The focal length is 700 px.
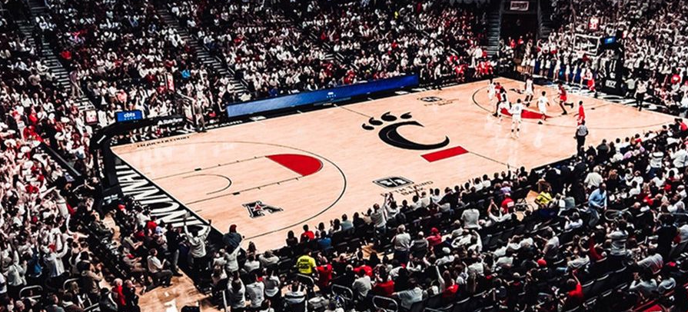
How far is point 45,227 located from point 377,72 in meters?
23.2

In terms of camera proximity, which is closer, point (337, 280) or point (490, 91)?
point (337, 280)

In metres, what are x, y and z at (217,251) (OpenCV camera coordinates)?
(-2.88, 2.18, 16.14)

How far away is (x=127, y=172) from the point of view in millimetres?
24266

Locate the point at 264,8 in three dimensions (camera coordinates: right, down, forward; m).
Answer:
(-4.49, -8.28, 39.39)

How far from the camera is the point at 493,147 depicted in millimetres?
26465

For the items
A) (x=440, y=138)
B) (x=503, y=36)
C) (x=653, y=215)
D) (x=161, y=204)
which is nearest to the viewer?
(x=653, y=215)

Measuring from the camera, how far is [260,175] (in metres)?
23.8

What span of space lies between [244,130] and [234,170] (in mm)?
5139

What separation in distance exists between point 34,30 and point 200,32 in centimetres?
766

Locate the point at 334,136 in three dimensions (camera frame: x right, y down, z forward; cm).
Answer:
(-40, -79, 2829)

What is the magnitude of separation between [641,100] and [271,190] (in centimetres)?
1885

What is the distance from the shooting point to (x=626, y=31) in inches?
1498

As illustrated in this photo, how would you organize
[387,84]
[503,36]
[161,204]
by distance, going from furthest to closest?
1. [503,36]
2. [387,84]
3. [161,204]

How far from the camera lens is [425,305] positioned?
40.4 feet

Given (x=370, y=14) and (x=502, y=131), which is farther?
(x=370, y=14)

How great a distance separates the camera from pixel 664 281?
11395mm

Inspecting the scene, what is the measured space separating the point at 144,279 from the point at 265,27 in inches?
927

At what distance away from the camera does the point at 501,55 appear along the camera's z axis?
4024 centimetres

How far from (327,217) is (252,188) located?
3.41 m

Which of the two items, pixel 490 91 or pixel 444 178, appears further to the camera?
pixel 490 91

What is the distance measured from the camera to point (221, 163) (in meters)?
25.1

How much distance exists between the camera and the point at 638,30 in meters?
37.6
